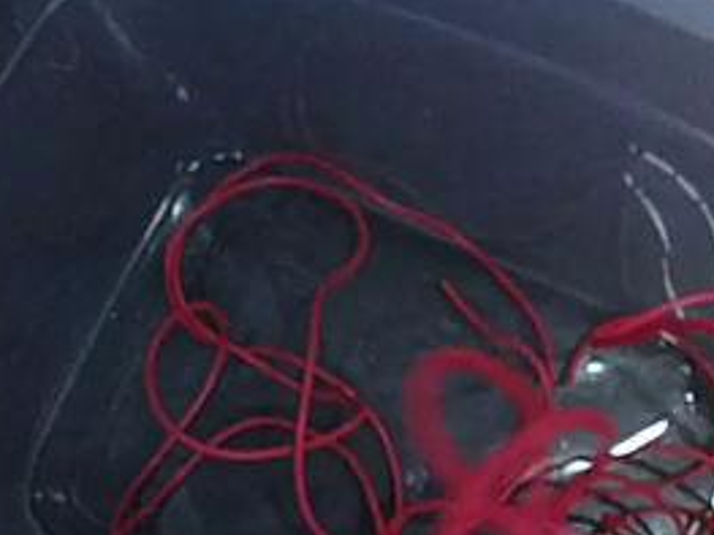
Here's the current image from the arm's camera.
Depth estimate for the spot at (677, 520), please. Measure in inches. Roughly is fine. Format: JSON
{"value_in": 9}
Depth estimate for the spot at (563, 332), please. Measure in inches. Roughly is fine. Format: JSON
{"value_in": 10}
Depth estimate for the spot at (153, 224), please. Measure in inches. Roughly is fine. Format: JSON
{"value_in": 10}
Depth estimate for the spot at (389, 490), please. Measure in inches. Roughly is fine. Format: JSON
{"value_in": 10}
